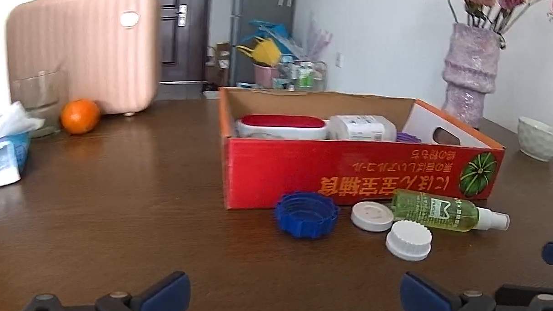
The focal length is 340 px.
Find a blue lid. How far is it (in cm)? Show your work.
Location: (306, 213)
Endpoints: (274, 215), (337, 215)
Span in pixels = 337 - 274 = 63 px
Physical span ≈ 5.3 cm
Depth = focal length × physical span / span in pixels = 340 × 5.3 / 63 = 28.6 cm
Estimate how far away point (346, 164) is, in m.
0.313
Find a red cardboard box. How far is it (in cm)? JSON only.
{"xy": [362, 176], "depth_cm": 32.4}
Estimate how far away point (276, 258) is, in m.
0.258
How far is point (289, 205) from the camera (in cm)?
29.7
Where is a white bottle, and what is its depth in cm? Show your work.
Location: (362, 127)
Endpoints: (327, 127), (395, 129)
Span in pixels = √((395 - 327)² + (129 - 127)²) = 68 px
Physical span ≈ 9.7 cm
Depth = focal length × physical span / span in pixels = 340 × 9.7 / 68 = 48.5 cm
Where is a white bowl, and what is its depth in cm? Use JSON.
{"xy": [540, 137], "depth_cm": 55.5}
